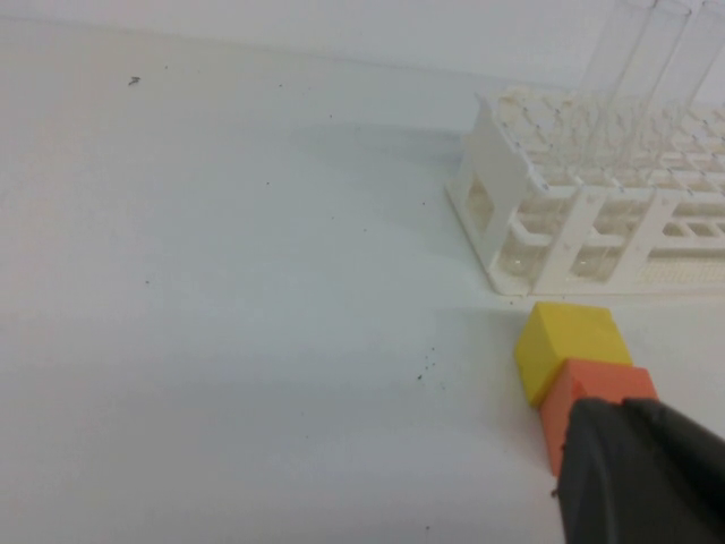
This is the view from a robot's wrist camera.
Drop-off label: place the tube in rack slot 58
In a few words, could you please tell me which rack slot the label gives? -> Rack slot 58
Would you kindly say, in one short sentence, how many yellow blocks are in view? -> There is one yellow block in view.
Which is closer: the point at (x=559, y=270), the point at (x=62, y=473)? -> point at (x=62, y=473)
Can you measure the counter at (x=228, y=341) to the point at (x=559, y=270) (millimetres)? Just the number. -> 167
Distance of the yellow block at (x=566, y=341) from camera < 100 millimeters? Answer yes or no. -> No.
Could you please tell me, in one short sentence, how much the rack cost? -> I'm sorry, but the photo can't tell me what the rack cost.
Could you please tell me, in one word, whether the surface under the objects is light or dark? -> Light
